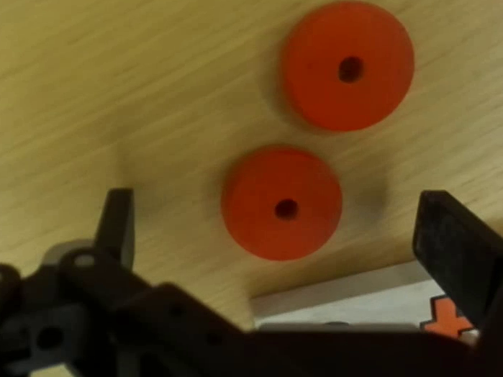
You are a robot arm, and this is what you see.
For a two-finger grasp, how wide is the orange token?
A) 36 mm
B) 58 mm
A
